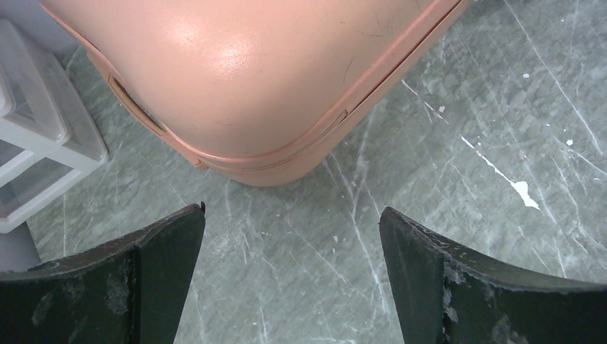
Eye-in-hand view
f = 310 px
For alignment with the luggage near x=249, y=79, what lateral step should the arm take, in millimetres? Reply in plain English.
The sideways correction needed to align the end effector with the luggage near x=249, y=79 is 28 mm left.
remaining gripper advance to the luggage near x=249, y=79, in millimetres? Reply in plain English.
In the gripper's forward direction, the gap from the tips to the luggage near x=249, y=79 measures 86 mm.
